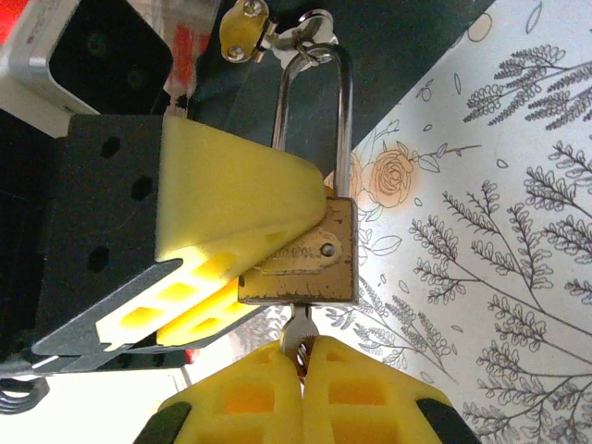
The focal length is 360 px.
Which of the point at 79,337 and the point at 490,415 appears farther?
the point at 490,415

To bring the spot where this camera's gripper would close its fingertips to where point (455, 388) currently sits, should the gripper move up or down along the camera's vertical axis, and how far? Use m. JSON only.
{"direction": "down", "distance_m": 0.026}

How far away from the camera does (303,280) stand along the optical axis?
8.7cm

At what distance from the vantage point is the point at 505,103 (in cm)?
11.6

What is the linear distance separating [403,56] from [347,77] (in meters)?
0.050

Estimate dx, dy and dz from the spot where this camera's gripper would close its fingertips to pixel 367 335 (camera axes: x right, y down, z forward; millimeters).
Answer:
(33, 20, 84)

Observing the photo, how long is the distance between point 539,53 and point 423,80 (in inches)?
1.80

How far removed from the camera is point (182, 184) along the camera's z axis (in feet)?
0.245

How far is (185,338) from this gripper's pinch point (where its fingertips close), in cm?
3.8

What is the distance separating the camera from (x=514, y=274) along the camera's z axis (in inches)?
4.45

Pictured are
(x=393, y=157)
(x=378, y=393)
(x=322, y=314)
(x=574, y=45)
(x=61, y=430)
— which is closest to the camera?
(x=378, y=393)

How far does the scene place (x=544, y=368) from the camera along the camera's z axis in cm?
10.5

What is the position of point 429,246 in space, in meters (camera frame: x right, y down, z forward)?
(0.052, 0.010, 0.144)

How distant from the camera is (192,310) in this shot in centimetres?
9.9

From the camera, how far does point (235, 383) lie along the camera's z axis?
7.1 cm

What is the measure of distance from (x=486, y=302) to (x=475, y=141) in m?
0.056

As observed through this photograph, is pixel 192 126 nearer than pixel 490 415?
Yes

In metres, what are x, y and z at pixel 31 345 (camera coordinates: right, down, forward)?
(-0.055, 0.025, 0.073)

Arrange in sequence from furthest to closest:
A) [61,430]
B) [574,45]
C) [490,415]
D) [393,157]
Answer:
1. [61,430]
2. [393,157]
3. [490,415]
4. [574,45]

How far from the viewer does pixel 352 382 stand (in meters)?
0.071

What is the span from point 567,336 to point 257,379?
3.47 inches

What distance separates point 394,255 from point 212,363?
0.353 metres

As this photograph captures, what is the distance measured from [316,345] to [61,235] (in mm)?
63

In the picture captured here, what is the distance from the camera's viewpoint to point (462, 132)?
0.427 ft

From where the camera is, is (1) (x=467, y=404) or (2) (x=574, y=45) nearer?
(2) (x=574, y=45)

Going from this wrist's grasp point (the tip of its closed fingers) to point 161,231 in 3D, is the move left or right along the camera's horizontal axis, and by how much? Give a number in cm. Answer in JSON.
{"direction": "left", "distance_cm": 2.8}

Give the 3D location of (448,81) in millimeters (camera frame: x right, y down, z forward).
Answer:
(57, -53, 136)
